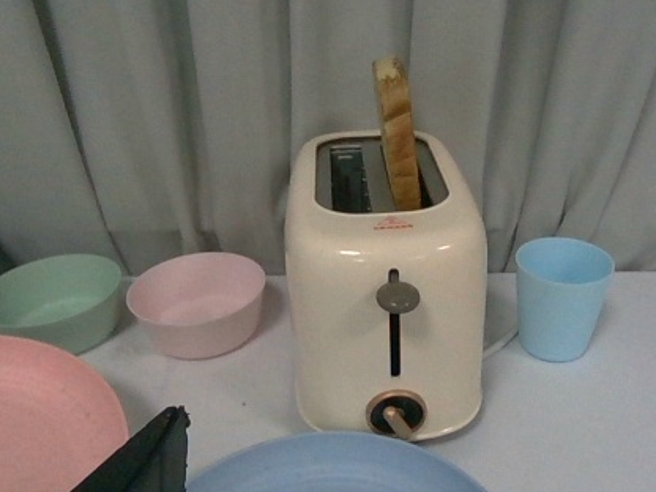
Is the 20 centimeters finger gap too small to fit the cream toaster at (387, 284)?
no
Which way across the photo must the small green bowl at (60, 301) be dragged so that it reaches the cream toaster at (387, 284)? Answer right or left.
right
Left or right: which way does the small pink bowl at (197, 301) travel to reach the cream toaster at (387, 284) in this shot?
right
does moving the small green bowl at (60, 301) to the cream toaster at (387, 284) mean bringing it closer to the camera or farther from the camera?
closer
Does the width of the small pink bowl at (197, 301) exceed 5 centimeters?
yes
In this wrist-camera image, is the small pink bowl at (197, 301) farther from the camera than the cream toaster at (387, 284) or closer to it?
farther
